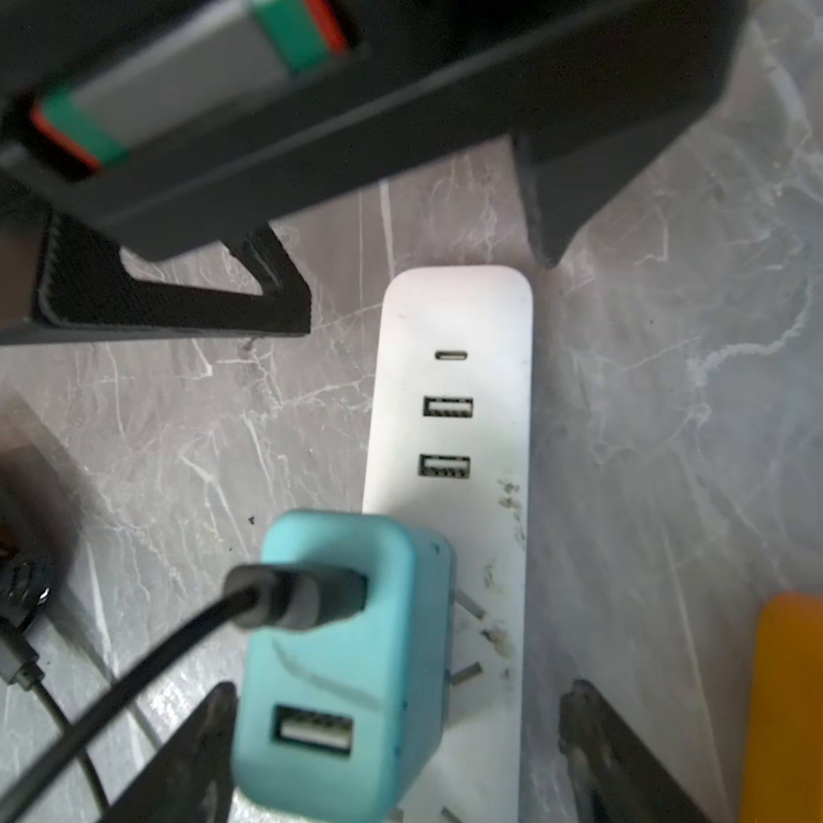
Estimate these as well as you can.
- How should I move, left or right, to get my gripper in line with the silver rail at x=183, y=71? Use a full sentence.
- With respect to the fingers, the silver rail at x=183, y=71 is located on the left.
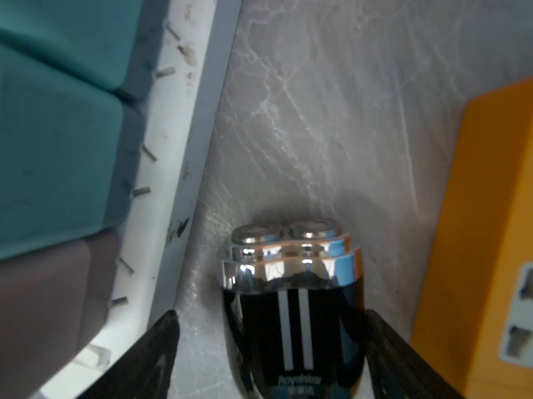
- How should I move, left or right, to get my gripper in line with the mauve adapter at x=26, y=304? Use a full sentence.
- With respect to the fingers, the mauve adapter at x=26, y=304 is located on the left.
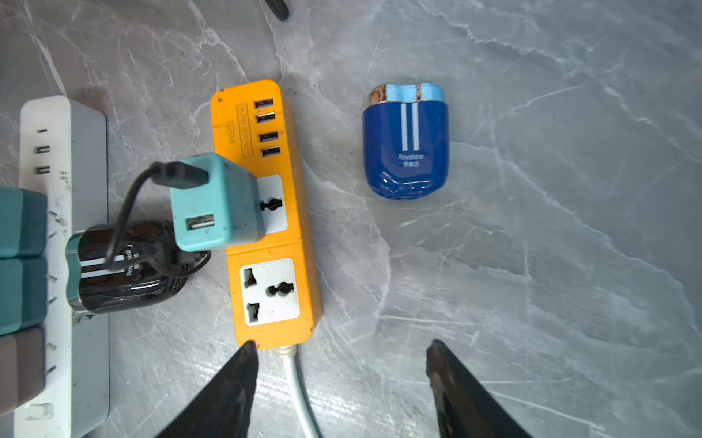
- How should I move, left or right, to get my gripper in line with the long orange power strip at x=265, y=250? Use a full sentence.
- With respect to the fingers, the long orange power strip at x=265, y=250 is located on the left.
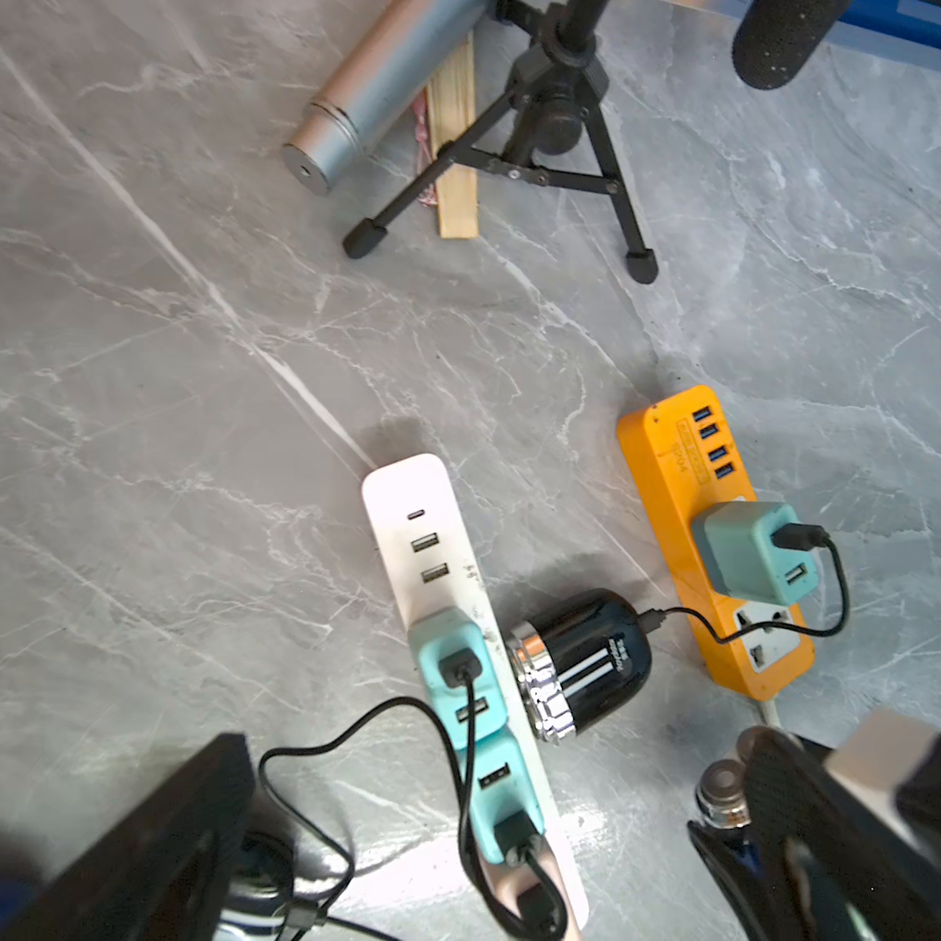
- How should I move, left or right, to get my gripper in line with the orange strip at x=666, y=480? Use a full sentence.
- With respect to the fingers, the orange strip at x=666, y=480 is located on the right.
